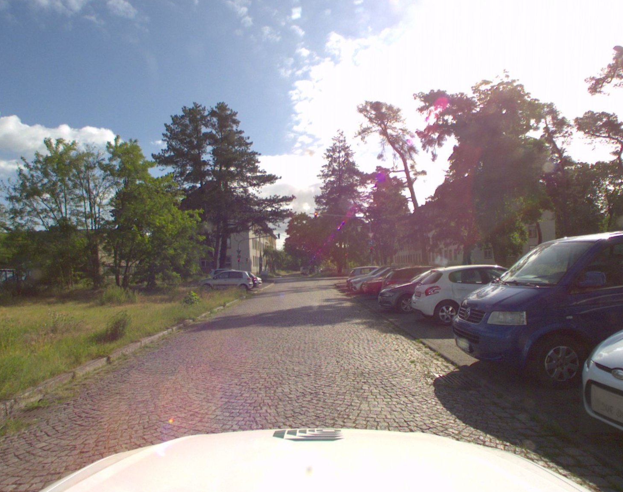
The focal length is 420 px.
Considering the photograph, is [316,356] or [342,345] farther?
[342,345]

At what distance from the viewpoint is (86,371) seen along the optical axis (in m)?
6.60

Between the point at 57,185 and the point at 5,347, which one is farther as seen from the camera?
the point at 57,185

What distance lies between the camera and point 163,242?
1026 inches

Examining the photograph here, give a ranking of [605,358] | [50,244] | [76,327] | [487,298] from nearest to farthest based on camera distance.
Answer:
[605,358] → [487,298] → [76,327] → [50,244]

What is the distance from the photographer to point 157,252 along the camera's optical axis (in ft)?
84.8

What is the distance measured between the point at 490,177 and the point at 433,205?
3914 millimetres

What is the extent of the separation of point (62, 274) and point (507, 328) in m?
25.4

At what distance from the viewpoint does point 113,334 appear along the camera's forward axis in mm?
8634

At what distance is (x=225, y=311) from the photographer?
52.5 feet

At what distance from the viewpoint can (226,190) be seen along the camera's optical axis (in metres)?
44.5

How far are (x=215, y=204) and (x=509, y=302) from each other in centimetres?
4323

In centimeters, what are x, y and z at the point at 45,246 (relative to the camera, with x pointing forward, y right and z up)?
(2441, -1583, -5)

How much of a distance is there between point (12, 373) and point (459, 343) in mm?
6095

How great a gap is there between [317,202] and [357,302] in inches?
2121

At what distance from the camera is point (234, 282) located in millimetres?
28120

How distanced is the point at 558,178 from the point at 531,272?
65749 mm

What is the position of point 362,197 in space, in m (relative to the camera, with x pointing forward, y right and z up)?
(67.91, 8.19, 7.61)

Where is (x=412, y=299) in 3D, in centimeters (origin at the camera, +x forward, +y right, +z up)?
(1163, 281, -150)

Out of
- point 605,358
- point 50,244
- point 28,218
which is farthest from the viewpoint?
point 50,244

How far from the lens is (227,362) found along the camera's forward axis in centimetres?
669

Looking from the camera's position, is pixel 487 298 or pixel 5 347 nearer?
pixel 487 298

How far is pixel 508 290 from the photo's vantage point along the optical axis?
571 cm
